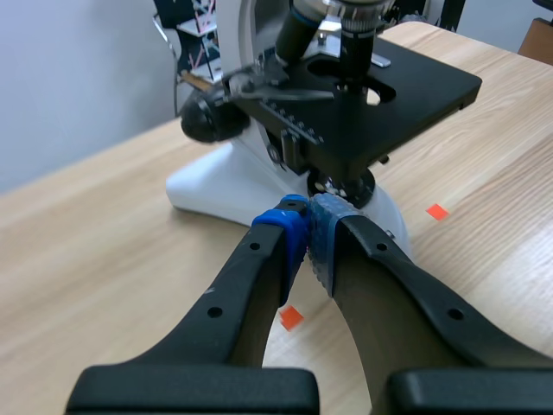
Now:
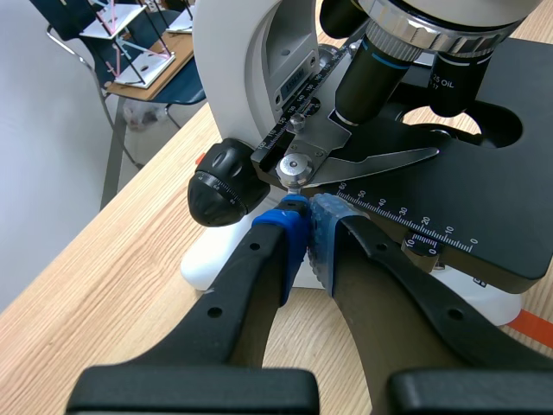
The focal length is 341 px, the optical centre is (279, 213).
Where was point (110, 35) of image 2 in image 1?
[198, 34]
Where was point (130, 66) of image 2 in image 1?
[206, 63]
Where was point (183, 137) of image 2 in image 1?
hidden
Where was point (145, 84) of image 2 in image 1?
[213, 80]
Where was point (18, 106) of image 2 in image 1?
[108, 68]
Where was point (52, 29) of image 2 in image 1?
[157, 17]
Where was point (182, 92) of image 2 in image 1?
hidden
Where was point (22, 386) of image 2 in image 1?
[24, 232]
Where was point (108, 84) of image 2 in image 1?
[184, 72]
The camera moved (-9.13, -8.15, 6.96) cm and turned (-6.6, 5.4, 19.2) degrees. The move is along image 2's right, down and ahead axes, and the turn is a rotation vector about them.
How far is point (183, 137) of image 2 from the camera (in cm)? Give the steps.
In image 1: hidden, so can't triangulate
Estimated depth ≈ 47.3 cm
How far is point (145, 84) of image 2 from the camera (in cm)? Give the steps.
In image 1: (213, 80)
Lens distortion: small
Corrected for the turn = (213, 80) rotated by (6.6, -5.4, -19.2) degrees = (125, 66)
Shift in x = 125 - 145 = -20 px
Pixels from centre = 125 - 279 = -154 px
Depth = (focal length * move right - pixels from centre * move ahead) / shift = (341 * (-9.13) - (-154) * 6.96) / (-20) = (-3113.33 - (-1071.84)) / (-20) = -2041.49 / (-20) = 102.1 cm
